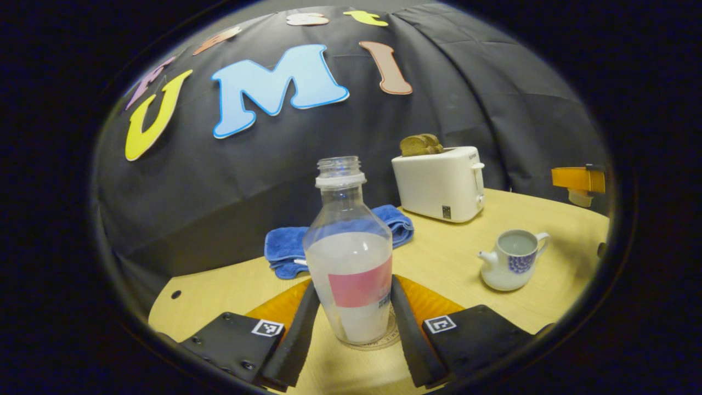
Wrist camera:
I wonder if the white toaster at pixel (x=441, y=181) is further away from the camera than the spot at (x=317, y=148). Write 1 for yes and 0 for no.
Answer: 0
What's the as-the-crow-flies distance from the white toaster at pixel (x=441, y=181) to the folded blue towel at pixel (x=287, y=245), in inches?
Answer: 14.4 inches
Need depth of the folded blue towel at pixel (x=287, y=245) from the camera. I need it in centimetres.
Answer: 36.0 centimetres
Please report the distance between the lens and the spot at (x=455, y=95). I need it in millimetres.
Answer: 418 millimetres
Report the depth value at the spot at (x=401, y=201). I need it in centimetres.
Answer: 46.4 centimetres
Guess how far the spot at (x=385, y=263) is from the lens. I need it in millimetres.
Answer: 99 millimetres
